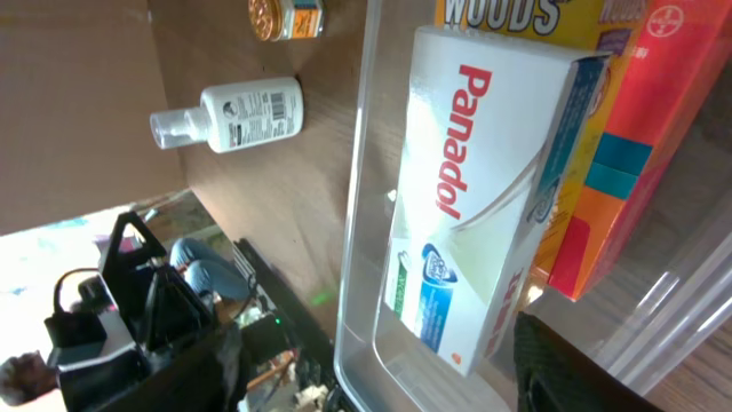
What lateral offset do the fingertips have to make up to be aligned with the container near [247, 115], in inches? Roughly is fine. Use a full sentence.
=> The TCP must translate sideways to align with the container near [247, 115], by 4 inches to the left.
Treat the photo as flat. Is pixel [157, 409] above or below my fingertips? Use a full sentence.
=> Pixel [157, 409] appears below the fingertips in the photo.
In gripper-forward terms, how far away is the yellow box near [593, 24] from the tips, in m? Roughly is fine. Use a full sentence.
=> Along the gripper's pointing direction, the yellow box near [593, 24] lies ahead of the fingertips by 0.04 meters.
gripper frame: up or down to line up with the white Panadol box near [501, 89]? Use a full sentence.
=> In the gripper's own frame, pointing straight at the white Panadol box near [501, 89] requires the gripper to move up.
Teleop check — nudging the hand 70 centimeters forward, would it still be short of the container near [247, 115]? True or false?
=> false
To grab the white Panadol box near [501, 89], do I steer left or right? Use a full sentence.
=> Compared with the jaws, the white Panadol box near [501, 89] is off to the right.
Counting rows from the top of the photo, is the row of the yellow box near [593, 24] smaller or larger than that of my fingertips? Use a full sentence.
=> The row number is smaller for the yellow box near [593, 24].
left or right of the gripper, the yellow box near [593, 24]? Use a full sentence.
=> The yellow box near [593, 24] is positioned to the gripper's right.
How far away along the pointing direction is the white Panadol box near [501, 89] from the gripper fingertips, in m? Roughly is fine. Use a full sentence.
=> The forward distance from the fingertips along the tool axis to the white Panadol box near [501, 89] is 0.03 meters.
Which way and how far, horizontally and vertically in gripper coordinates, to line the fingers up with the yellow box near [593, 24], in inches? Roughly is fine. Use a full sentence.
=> The alignment correction needed for the yellow box near [593, 24] in the gripper's frame is 2 inches to the right and 3 inches up.
